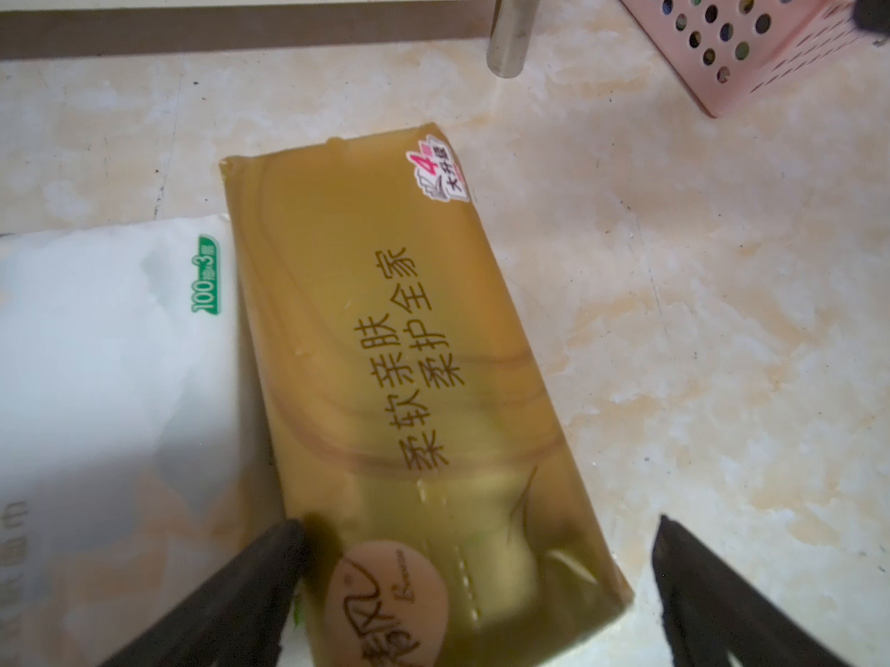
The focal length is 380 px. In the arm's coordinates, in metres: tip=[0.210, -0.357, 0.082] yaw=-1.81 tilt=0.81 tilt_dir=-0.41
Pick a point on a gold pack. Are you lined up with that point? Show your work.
Gold pack: at (396, 347)
Spot straight below the gripper: (473, 540)
Offset right in the image: about -0.021 m
Offset up in the image: about 0.045 m
Image right, in the arm's axes = (cos(yaw), sin(yaw)) = (cos(-1.81), sin(-1.81)) = (-0.237, -0.972)
Image up, in the arm's axes = (-sin(yaw), cos(yaw)) = (0.972, -0.237)
Move = offset right * image right + offset up * image up = -0.021 * (-0.237, -0.972) + 0.045 * (0.972, -0.237) = (0.049, 0.010) m
New position = tip + move = (0.210, -0.357) + (0.049, 0.010) = (0.259, -0.347) m
Length of the move = sqrt(0.049^2 + 0.010^2) = 0.050 m
Lined up (within 0.02 m)? 0.050 >= 0.02, so no
